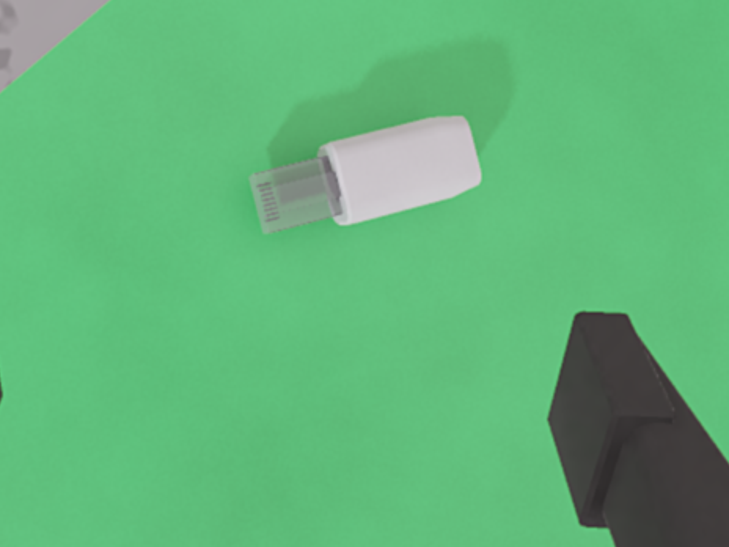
At what distance from the camera does the plug at (369,175) appear?
17.0 cm
What is the distance between the camera and the spot at (467,57)?
19.0 cm
Which is nearer to the camera, would you say: the spot at (567,522) or the spot at (3,356)?
the spot at (3,356)
Where along the depth axis is the spot at (162,43), counting from the camera?
17.3 cm
Estimate the camera's range to the spot at (338,387).
18.5 cm
Depth estimate for the spot at (52,341), please.
17.0 cm
